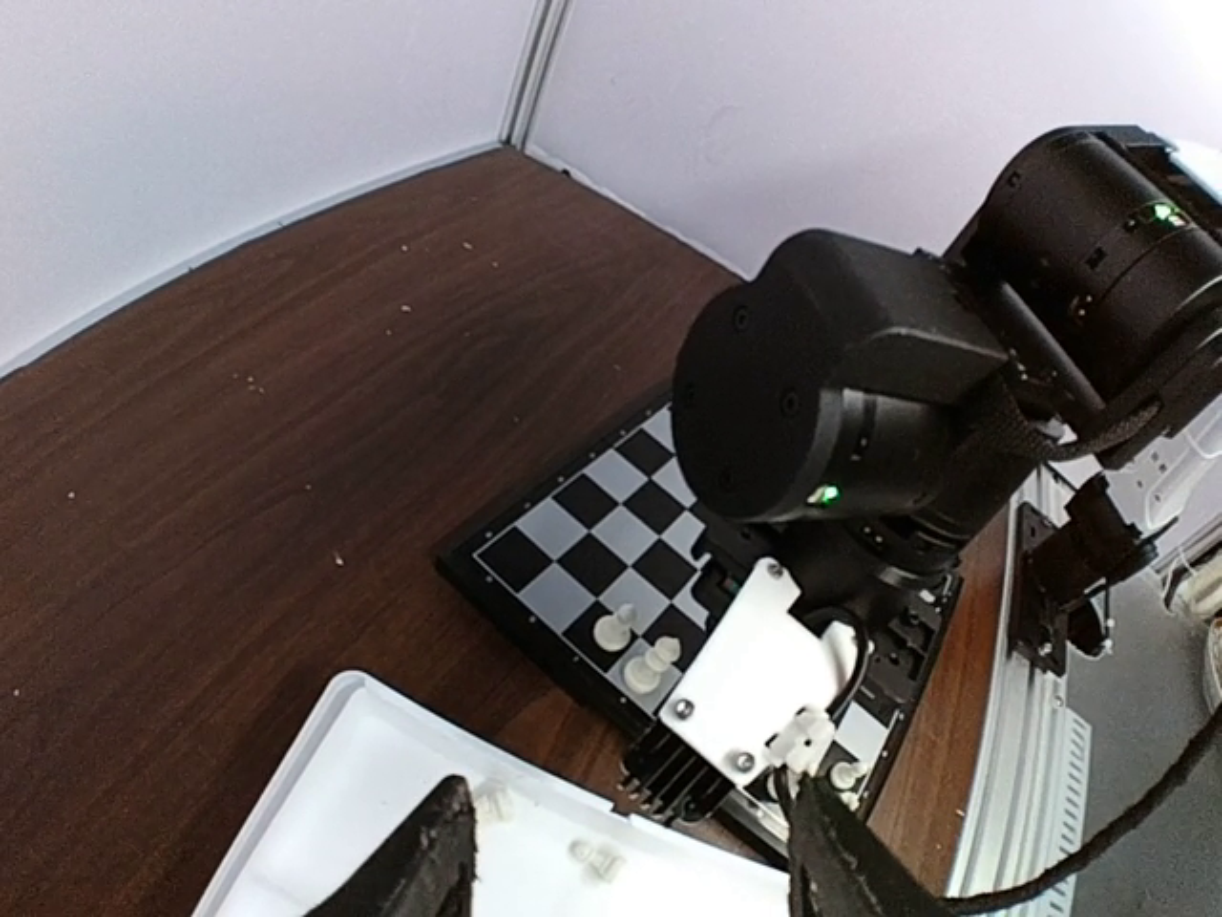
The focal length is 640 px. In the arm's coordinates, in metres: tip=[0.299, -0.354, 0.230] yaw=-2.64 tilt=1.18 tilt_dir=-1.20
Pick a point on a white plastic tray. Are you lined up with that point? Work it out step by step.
White plastic tray: at (367, 755)
Going straight down, the gripper lands at: (489, 896)
Gap right in the image ≈ -0.065 m
Gap up in the image ≈ 0.057 m
Image right, in the arm's axes = (cos(yaw), sin(yaw)) = (cos(-2.64), sin(-2.64)) = (-0.877, -0.481)
Image up, in the arm's axes = (-sin(yaw), cos(yaw)) = (0.481, -0.877)
Move = gap right × image right + gap up × image up = -0.065 × (-0.877, -0.481) + 0.057 × (0.481, -0.877) = (0.084, -0.019) m
New position = tip + move = (0.299, -0.354) + (0.084, -0.019) = (0.383, -0.373) m
Length of the move = √(0.084² + (-0.019)²) = 0.086 m
Lined up (within 0.02 m)? 0.086 ≥ 0.02, so no
